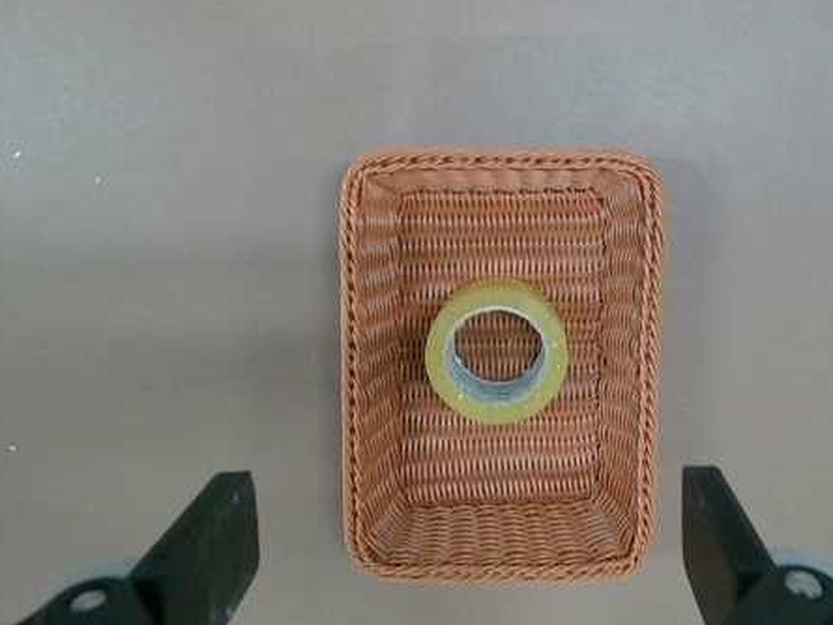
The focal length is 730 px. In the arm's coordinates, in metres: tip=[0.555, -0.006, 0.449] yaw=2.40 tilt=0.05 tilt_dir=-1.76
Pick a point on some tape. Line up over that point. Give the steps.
Tape: at (478, 397)
Going straight down, the gripper lands at: (512, 249)
Offset right in the picture ≈ -0.028 m
Offset up in the picture ≈ -0.116 m
Picture right, in the arm's axes = (cos(yaw), sin(yaw)) = (cos(2.40), sin(2.40)) = (-0.737, 0.675)
Picture up, in the arm's axes = (-sin(yaw), cos(yaw)) = (-0.675, -0.737)
Move = offset right × picture right + offset up × picture up = -0.028 × (-0.737, 0.675) + (-0.116) × (-0.675, -0.737) = (0.099, 0.067) m
New position = tip + move = (0.555, -0.006) + (0.099, 0.067) = (0.654, 0.061) m
Length of the move = √(0.099² + 0.067²) = 0.120 m
Lined up before moving (within 0.02 m)? 0.120 ≥ 0.02, so no
